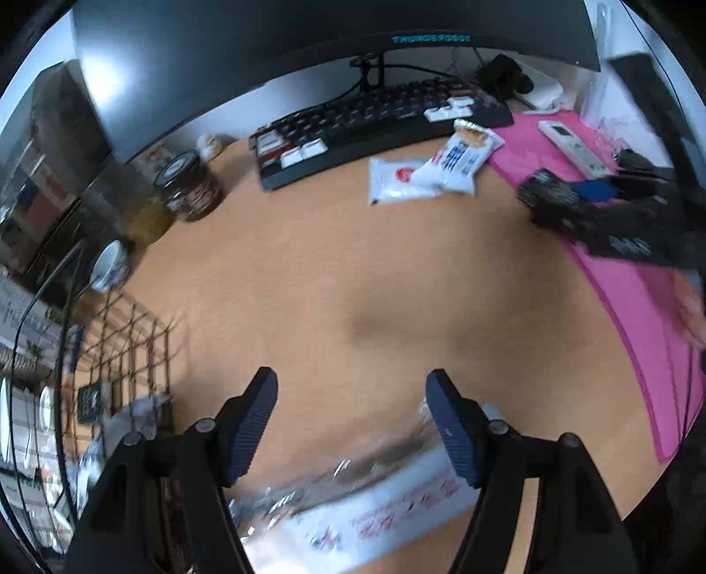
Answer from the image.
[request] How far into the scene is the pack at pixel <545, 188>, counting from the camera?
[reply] 149 millimetres.
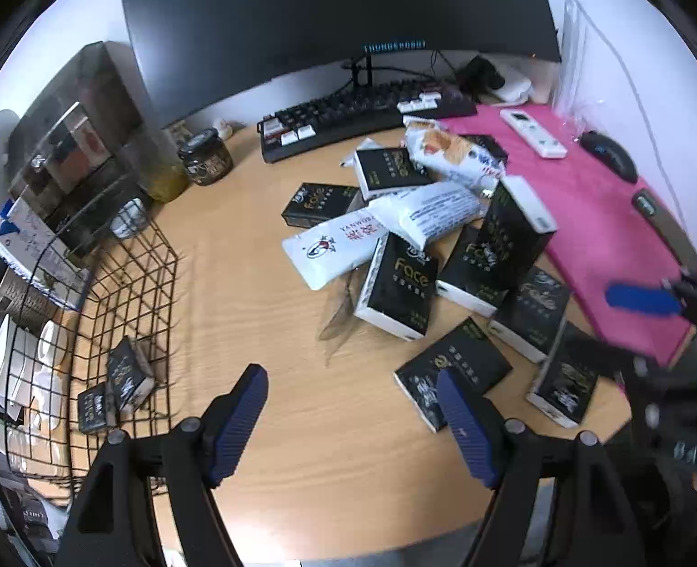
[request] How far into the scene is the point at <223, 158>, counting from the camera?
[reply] 331 millimetres.
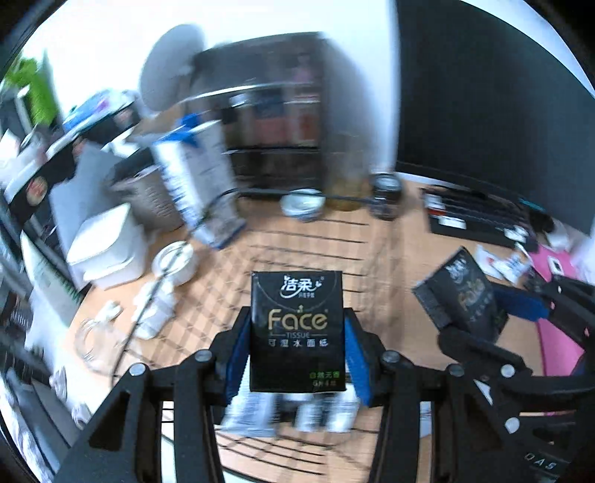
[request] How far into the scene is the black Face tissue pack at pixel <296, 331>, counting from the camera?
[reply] 104 millimetres.
